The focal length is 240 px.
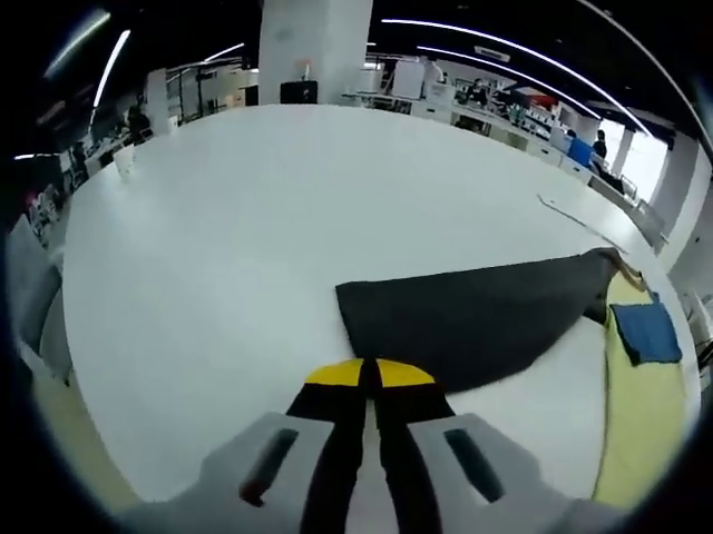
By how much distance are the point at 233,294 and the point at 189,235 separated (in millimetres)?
119

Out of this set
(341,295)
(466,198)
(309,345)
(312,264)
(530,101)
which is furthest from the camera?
(530,101)

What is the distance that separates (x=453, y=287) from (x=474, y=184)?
0.272 meters

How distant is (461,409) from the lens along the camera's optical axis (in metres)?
0.114

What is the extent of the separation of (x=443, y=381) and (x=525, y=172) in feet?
2.042

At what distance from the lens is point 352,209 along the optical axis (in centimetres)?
26.0

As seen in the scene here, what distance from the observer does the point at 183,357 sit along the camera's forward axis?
0.384 feet

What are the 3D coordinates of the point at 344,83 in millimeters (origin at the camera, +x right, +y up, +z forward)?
(-246, 1943, 2017)

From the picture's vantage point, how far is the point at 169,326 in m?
0.131

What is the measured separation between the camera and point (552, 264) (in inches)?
8.18

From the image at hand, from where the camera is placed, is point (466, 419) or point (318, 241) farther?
point (318, 241)

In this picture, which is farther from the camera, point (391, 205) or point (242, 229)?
point (391, 205)

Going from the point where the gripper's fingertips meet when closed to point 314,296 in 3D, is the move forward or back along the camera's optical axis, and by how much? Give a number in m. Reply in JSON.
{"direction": "forward", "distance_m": 0.046}

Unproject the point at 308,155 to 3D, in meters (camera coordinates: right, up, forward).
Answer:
(-0.109, 0.198, 0.393)

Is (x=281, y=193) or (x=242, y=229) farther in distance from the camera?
(x=281, y=193)

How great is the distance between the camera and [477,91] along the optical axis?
394.7 centimetres

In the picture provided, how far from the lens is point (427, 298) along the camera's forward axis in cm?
16.5

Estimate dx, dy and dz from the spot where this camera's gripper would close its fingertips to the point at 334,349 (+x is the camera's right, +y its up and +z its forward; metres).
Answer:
(-0.018, -0.004, 0.016)

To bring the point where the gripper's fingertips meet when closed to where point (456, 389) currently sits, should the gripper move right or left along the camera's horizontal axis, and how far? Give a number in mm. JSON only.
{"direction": "right", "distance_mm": 55}

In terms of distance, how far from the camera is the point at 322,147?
1.422ft

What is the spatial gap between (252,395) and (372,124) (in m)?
0.754

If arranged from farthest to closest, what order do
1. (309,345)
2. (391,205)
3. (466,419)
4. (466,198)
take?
(466,198) > (391,205) > (309,345) > (466,419)

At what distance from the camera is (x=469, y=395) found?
0.120m

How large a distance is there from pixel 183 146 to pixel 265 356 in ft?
2.682

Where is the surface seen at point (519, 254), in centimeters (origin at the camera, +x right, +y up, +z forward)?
(17.4, 1.0, 22.9)

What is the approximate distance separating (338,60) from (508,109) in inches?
171.87

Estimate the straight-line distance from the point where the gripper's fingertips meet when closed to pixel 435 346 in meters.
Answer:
0.046
